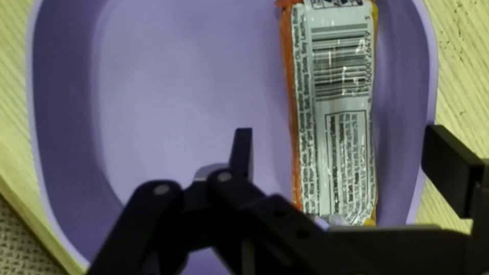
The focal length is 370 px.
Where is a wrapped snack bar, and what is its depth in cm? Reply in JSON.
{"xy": [332, 77], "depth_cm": 16.2}
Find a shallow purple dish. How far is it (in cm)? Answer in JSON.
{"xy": [168, 66], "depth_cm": 19.5}
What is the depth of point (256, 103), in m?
0.198
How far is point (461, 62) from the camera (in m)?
0.191
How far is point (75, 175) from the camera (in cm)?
19.7
